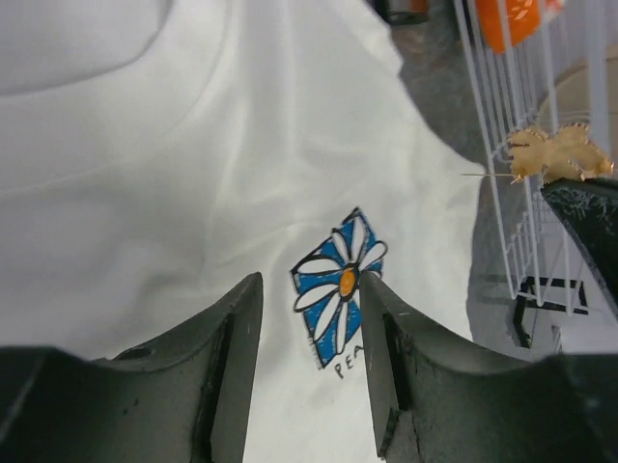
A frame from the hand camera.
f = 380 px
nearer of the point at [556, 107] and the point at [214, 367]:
the point at [214, 367]
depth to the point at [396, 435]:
85 mm
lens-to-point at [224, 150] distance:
161 mm
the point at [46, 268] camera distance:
115 mm
